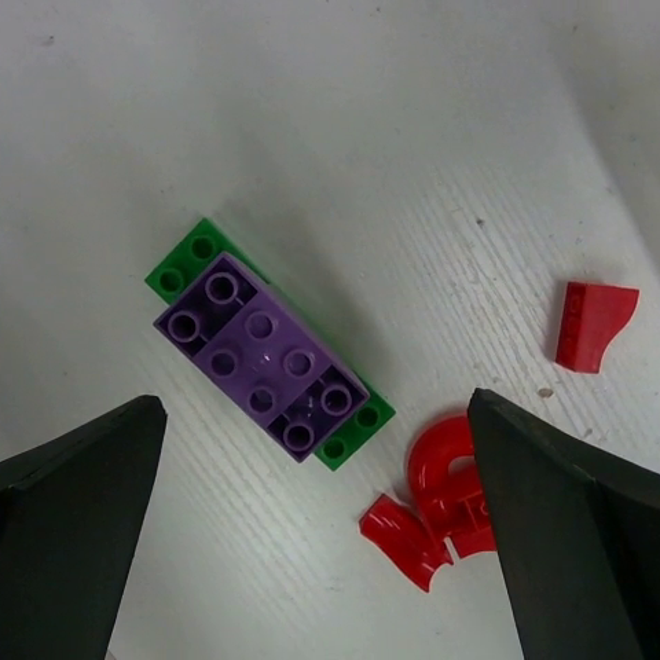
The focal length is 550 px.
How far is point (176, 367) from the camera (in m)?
0.203
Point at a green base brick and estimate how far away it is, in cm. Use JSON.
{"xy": [204, 241], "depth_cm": 18.6}
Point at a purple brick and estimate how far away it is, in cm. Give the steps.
Pixel: (231, 326)
Opposite edges: (191, 285), (334, 428)
Apparent size = √((334 − 191)² + (428 − 285)²) = 202 px
Actual size ≈ 6.1 cm
Distance = focal length × actual size / apparent size = 550 × 6.1 / 202 = 16.6 cm
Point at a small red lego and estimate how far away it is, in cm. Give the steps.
Pixel: (598, 310)
Opposite edges: (589, 373), (603, 285)
Apparent size = √((603 − 589)² + (373 − 285)²) = 89 px
Actual size ≈ 3.2 cm
Distance = focal length × actual size / apparent size = 550 × 3.2 / 89 = 19.8 cm
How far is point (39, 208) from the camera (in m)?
0.191
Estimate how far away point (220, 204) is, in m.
0.193
